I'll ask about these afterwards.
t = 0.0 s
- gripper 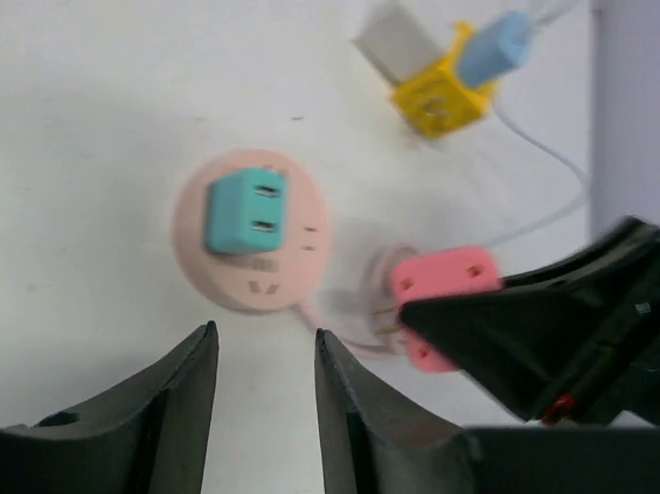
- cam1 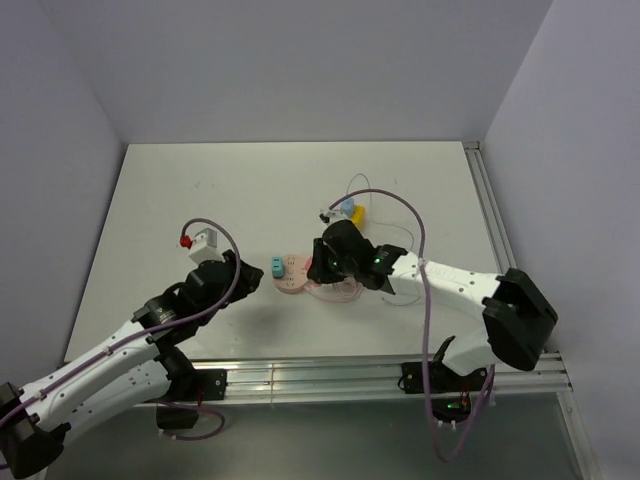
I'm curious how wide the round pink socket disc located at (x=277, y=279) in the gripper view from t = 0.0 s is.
Probably around 10.5 centimetres.
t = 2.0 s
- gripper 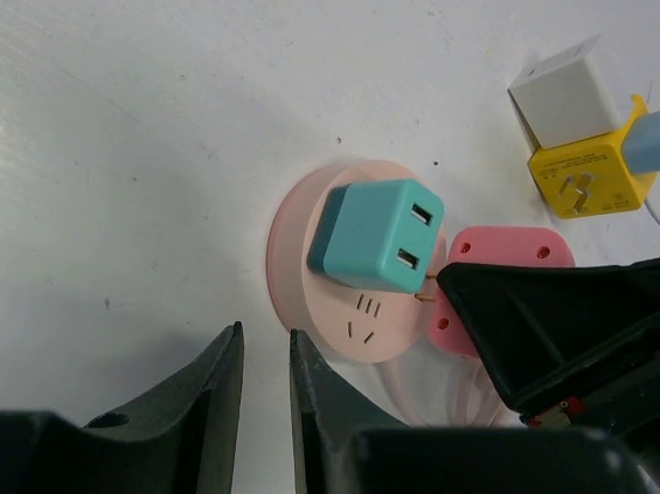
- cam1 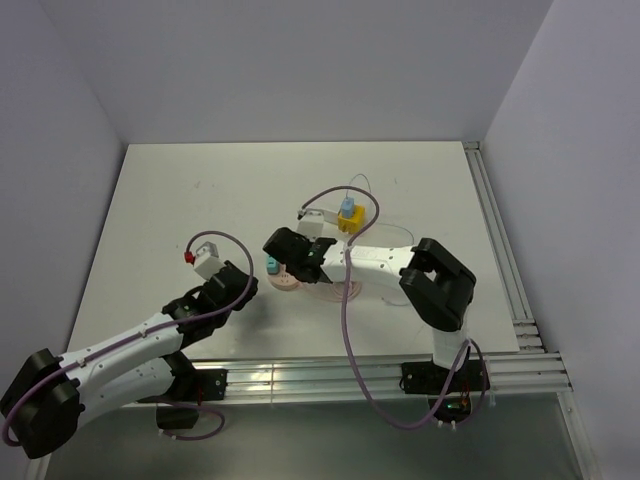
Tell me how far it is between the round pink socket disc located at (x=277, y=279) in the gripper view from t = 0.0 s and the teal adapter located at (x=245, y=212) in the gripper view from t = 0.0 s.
About 7.5 centimetres.
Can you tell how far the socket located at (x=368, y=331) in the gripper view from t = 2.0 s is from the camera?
About 22.3 centimetres from the camera.
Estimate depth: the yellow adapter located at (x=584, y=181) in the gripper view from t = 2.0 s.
I'd estimate 32.4 centimetres.
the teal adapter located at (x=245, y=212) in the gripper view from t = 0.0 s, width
I'd put it at 4.3 centimetres.
